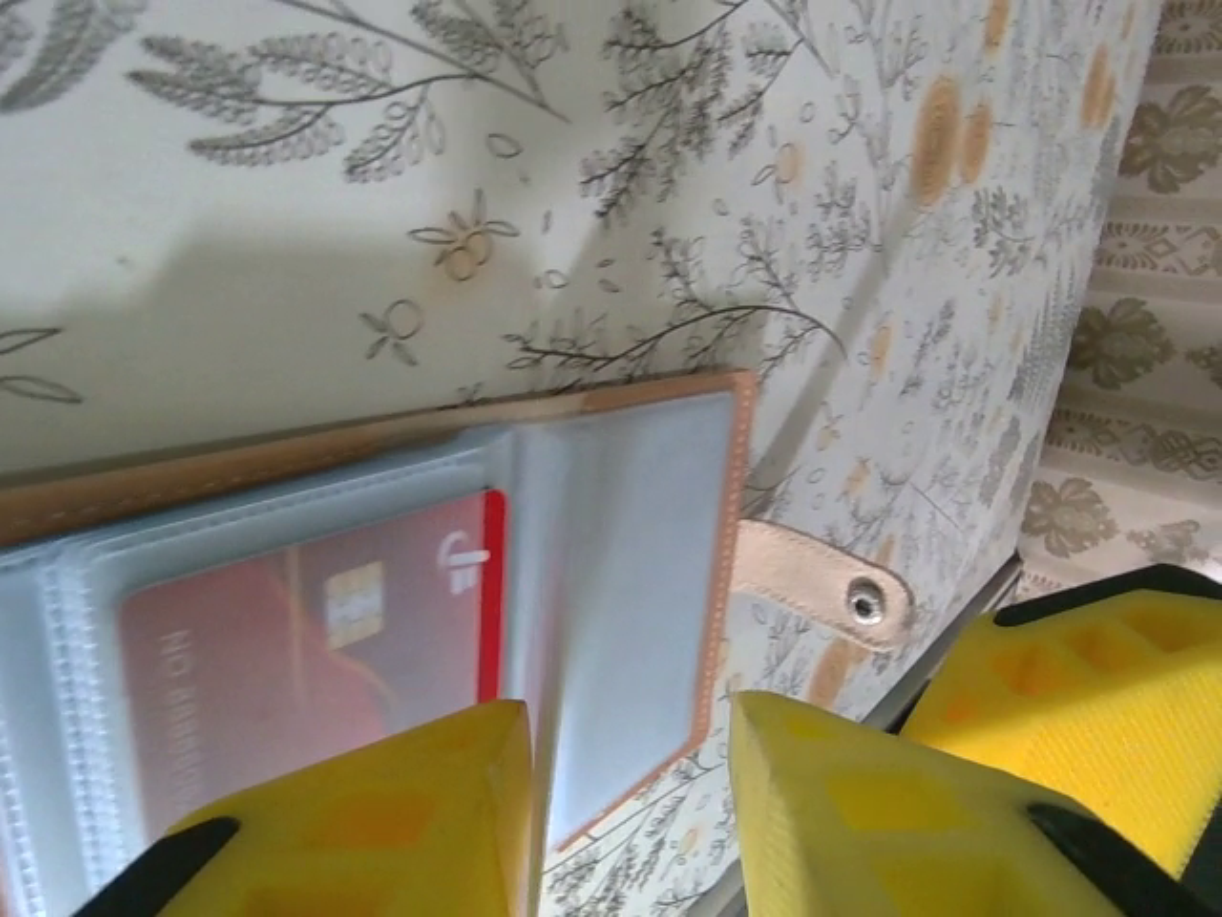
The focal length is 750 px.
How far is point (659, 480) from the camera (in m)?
0.151
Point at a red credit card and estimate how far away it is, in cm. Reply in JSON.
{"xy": [270, 663], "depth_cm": 9.3}
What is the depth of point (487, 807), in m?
0.069
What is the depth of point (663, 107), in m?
0.137
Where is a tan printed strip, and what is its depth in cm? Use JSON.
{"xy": [1142, 285], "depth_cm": 53.6}
